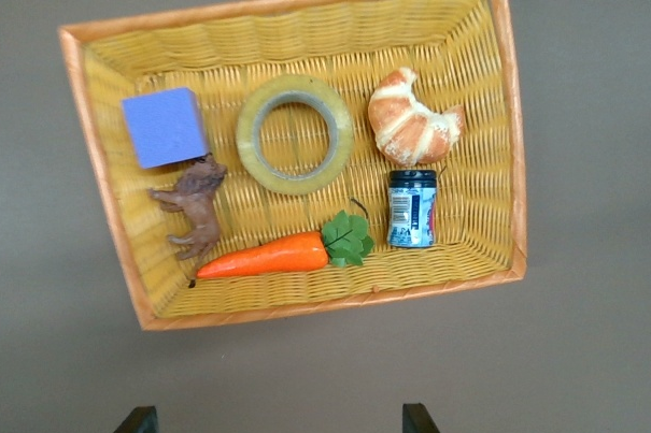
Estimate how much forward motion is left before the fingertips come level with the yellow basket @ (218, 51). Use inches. 10.3
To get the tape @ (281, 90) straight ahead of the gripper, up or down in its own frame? up
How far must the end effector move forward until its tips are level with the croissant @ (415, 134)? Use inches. 10.0
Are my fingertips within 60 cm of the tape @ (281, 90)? yes
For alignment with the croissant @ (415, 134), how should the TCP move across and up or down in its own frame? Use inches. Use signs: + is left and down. [-4.6, -6.0]
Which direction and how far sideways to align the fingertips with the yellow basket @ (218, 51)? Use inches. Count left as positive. 2.9
